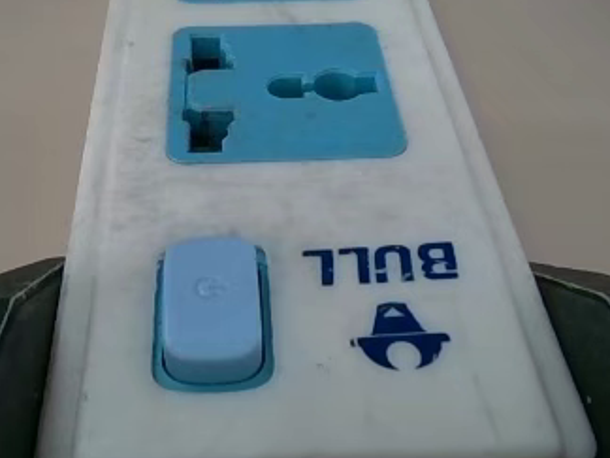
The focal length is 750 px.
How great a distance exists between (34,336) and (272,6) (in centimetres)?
7.4

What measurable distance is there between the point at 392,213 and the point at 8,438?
5.0 centimetres

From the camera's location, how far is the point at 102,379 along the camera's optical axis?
7.4 cm

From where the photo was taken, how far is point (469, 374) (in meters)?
0.08

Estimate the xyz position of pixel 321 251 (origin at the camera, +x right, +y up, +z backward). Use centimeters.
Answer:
(0.2, -0.3, -8.7)

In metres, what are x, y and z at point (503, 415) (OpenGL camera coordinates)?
(0.019, -0.018, -0.074)

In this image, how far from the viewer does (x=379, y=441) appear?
0.236 ft

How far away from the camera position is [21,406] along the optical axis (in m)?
0.07

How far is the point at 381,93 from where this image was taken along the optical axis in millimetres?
110

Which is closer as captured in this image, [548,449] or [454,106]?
[548,449]

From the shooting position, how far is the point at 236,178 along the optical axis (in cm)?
9.5

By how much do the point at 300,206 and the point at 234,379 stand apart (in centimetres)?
2.6

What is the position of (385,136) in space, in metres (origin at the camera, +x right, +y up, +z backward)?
(0.011, 0.013, -0.103)

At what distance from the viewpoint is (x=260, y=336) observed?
2.98 inches

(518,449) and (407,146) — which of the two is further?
(407,146)

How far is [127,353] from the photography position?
0.249ft

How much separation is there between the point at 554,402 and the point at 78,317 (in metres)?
0.05

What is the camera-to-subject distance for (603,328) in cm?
7.7

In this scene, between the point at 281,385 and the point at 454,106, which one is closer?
the point at 281,385
